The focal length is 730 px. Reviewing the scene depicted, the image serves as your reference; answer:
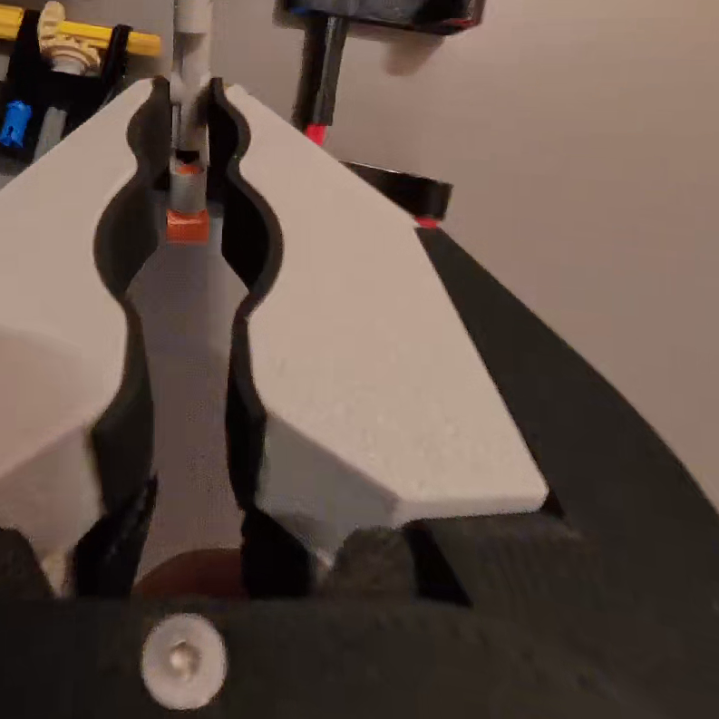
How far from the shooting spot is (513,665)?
0.061 meters

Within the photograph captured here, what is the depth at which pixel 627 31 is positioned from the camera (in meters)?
0.171

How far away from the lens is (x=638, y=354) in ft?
0.638

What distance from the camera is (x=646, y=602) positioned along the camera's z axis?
70 mm

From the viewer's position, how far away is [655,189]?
0.184m

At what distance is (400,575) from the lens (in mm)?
67

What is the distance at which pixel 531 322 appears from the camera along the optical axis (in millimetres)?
89

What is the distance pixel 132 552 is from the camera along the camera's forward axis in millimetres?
186

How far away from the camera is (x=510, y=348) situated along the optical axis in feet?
0.283
